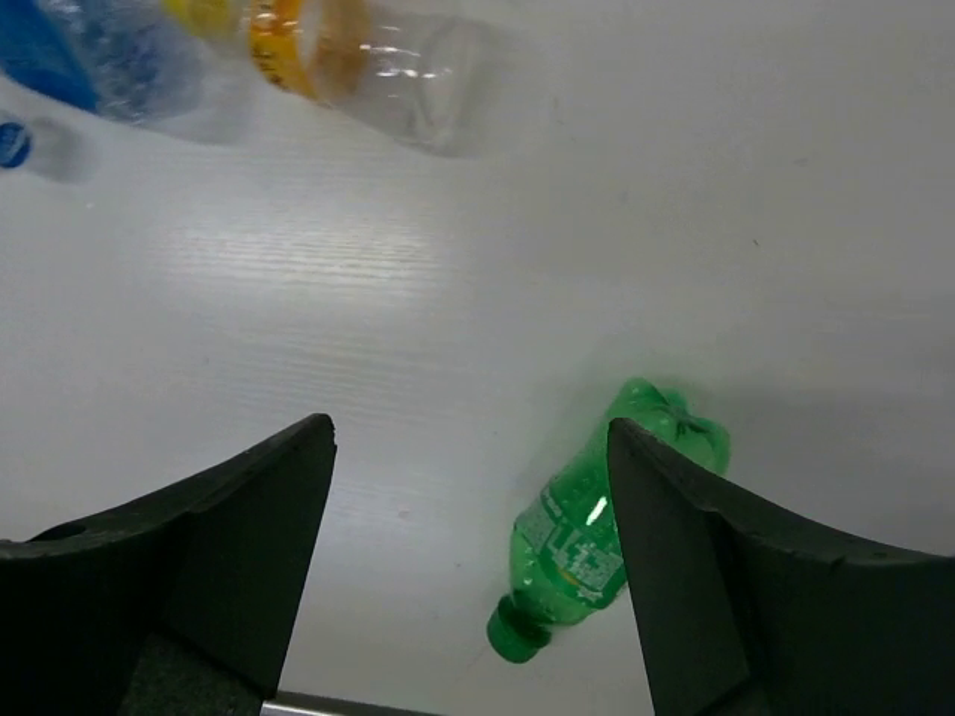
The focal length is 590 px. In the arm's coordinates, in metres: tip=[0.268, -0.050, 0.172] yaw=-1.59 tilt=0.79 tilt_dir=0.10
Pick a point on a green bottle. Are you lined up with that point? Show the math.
Green bottle: pixel (569, 573)
Going straight down, the gripper lands at: (517, 363)
Gap right in the picture ~ 0.028 m
Gap up in the picture ~ -0.087 m
Picture right, in the arm's axes = (cos(yaw), sin(yaw)) = (cos(-1.59), sin(-1.59)) = (-0.019, -1.000)
Picture up, in the arm's axes = (-sin(yaw), cos(yaw)) = (1.000, -0.019)
Move = gap right * picture right + gap up * picture up = 0.028 * (-0.019, -1.000) + (-0.087) * (1.000, -0.019) = (-0.088, -0.026) m
Target = tip + move = (0.268, -0.050) + (-0.088, -0.026) = (0.180, -0.076) m
Distance to move = sqrt((-0.088)**2 + (-0.026)**2) = 0.092 m
Lined up (within 0.02 m)? 0.092 >= 0.02, so no
